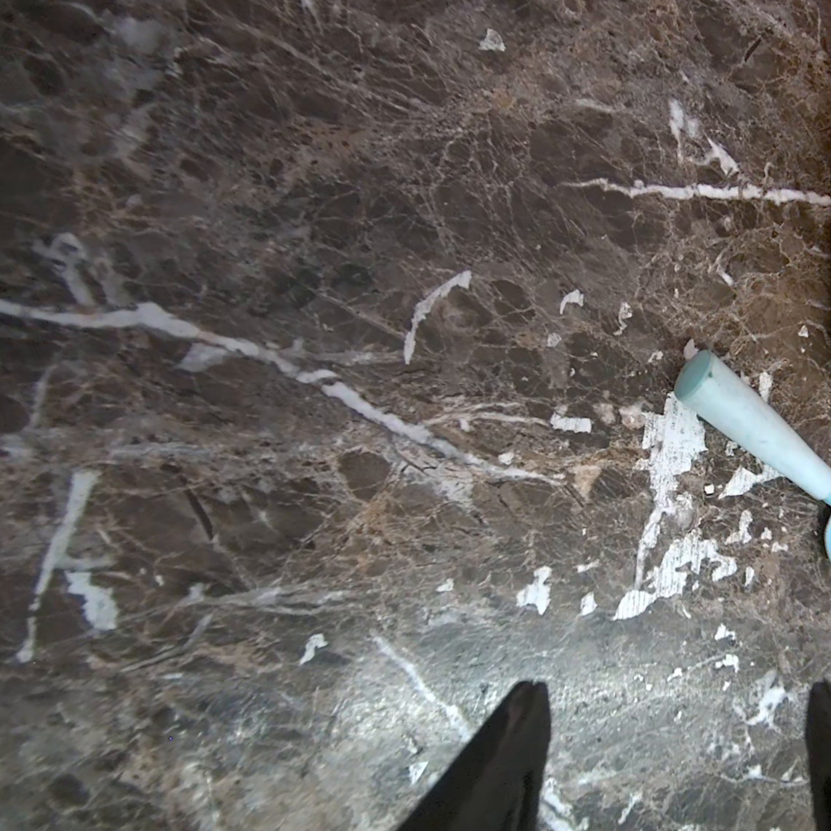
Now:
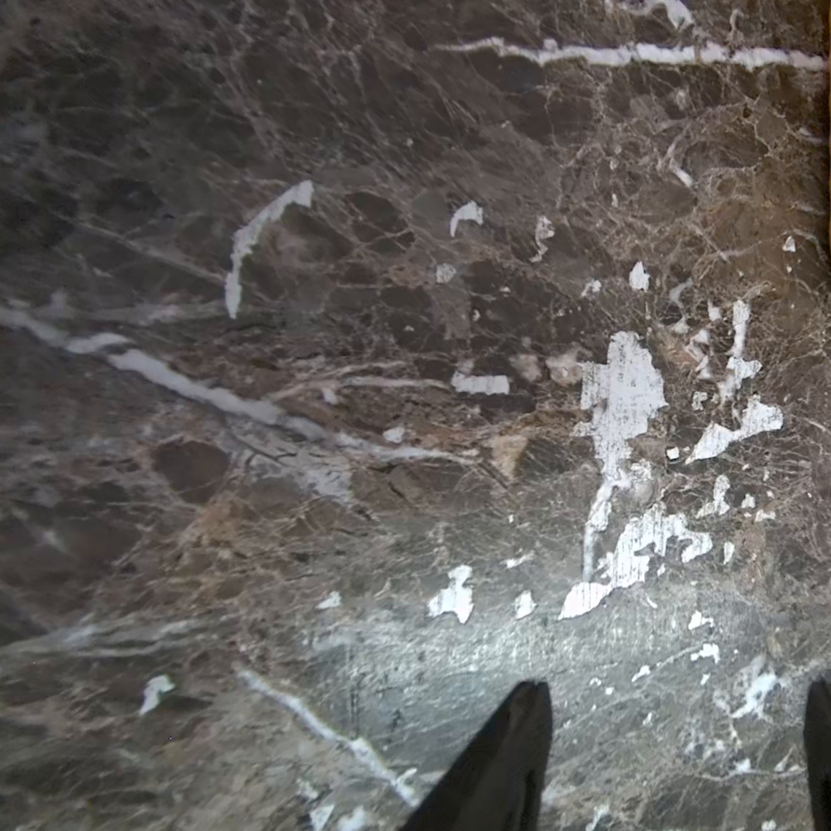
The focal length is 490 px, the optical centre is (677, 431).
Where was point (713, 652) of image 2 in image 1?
[734, 662]
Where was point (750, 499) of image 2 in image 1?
[768, 532]
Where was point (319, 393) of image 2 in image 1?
[457, 423]
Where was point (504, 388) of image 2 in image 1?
[587, 428]
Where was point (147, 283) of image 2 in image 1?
[354, 336]
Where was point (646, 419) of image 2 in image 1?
[690, 460]
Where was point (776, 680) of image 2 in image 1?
[785, 694]
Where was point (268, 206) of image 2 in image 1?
[440, 286]
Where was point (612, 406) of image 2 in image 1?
[665, 448]
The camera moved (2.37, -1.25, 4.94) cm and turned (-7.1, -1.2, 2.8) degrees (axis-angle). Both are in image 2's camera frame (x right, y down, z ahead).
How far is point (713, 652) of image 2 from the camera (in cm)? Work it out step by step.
Same point in image 1: (734, 662)
Lens distortion: small, but non-square pixels can throw off triangulation
Depth by eye ≈ 21.5 cm
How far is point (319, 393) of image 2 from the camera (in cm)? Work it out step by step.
Same point in image 1: (457, 423)
Lens distortion: small
Corrected for the turn = (457, 423) rotated by (7.1, 1.2, -2.8) degrees = (466, 373)
Disparity in x = 466 − 319 = 147 px
Pixels from centre = 466 − 677 = -211 px
Depth = (focal length × move right − pixels from centre × move ahead) / disparity = (490 × 2.37 − (-211) × 4.94) / 147 = (1161.3 − (-1042.34)) / 147 = 2203.64 / 147 = 15.0 cm
